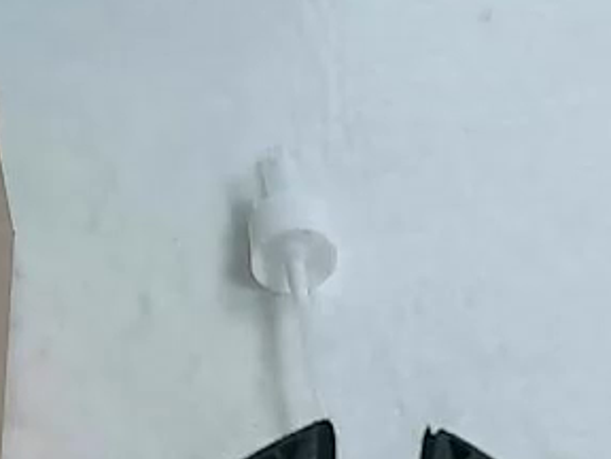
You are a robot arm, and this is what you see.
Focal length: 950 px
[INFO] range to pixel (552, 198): 32.1 cm
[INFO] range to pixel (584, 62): 37.6 cm
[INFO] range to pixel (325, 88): 35.3 cm
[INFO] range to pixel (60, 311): 27.3 cm
